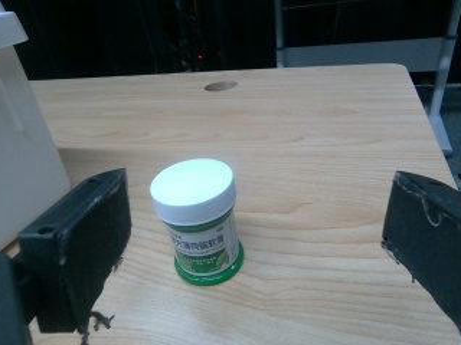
Would a 6 cm slot accommodate the lid at <193, 191> widthwise? Return a boolean.
True

Please tell me the depth of the lid at <193, 191> as seen from the camera. Round it.
Depth: 14 cm.

